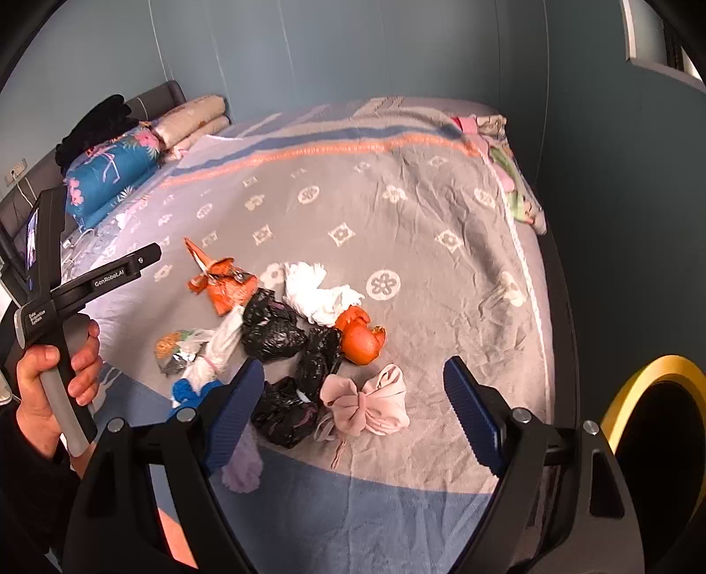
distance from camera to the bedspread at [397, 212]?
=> 41 centimetres
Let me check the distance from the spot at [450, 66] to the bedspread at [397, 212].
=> 126 centimetres
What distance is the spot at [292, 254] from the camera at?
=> 41 centimetres
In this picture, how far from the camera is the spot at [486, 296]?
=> 29 centimetres
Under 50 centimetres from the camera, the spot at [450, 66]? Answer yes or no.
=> no
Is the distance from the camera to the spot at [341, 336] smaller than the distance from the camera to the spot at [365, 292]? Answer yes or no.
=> yes
